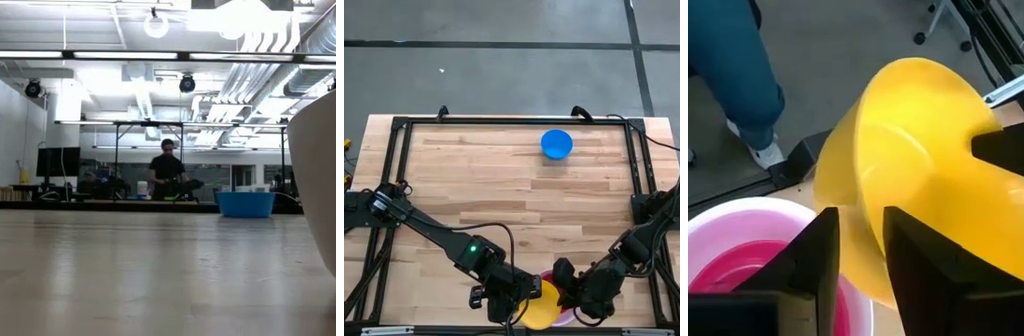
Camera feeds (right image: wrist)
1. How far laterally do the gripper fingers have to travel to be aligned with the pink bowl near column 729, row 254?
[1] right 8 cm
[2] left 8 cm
2
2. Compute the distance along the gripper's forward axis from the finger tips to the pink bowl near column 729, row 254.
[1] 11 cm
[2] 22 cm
1
